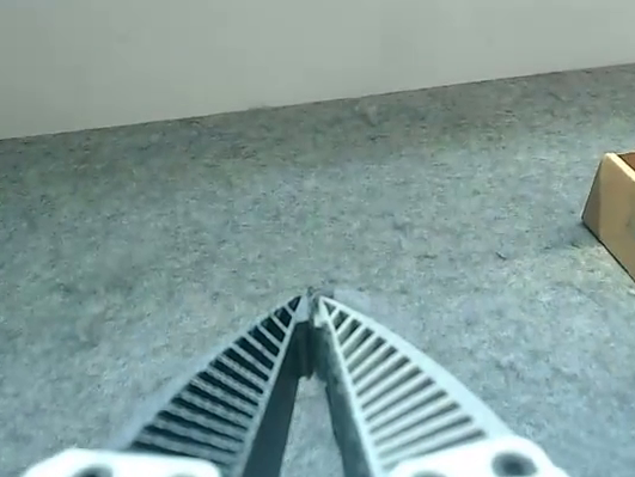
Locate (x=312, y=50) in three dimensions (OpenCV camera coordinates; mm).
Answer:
(-4, -155, 441)

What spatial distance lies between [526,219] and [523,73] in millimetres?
209

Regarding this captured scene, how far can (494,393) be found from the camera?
25.2cm

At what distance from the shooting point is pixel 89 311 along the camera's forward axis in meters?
0.307

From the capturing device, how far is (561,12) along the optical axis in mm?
453

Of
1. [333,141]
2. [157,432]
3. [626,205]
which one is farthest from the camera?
[333,141]

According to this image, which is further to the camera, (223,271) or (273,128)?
(273,128)

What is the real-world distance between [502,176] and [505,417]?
0.617 ft

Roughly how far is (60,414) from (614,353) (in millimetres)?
267

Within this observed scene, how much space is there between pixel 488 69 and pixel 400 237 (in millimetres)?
232

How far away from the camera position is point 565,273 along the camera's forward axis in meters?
0.305

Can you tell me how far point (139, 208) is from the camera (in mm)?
373

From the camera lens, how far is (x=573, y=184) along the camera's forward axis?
1.194 feet

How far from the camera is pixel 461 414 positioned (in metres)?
0.089

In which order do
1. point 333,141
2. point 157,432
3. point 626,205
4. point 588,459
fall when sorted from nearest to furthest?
point 157,432
point 588,459
point 626,205
point 333,141

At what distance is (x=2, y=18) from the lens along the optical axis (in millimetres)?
391

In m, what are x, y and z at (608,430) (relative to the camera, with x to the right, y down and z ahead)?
(0.128, 0.085, 0.236)

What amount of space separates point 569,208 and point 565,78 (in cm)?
19.3

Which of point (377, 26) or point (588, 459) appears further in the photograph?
point (377, 26)

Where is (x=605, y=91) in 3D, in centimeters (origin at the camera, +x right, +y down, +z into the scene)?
(25.2, -12.9, 45.9)

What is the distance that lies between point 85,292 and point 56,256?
0.042 metres

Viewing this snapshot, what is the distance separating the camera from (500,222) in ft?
1.113

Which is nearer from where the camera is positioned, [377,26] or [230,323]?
[230,323]
